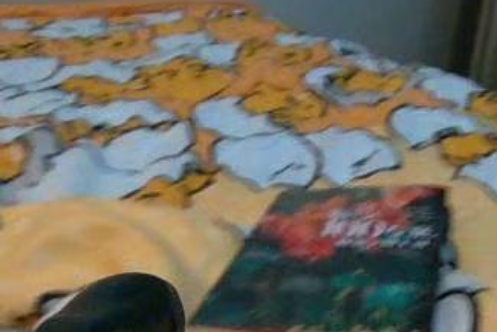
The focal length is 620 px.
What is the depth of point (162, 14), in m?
1.137
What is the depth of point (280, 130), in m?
0.676
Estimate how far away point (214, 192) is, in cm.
53.7
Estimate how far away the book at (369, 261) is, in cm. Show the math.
True span ≈ 14.0 cm
Endpoints: (238, 250), (443, 268)
Span in the image = √((443 − 238)² + (268 − 250)²) = 206 px
Depth = focal length × true span / span in the image = 620 × 14.0 / 206 = 42.1 cm
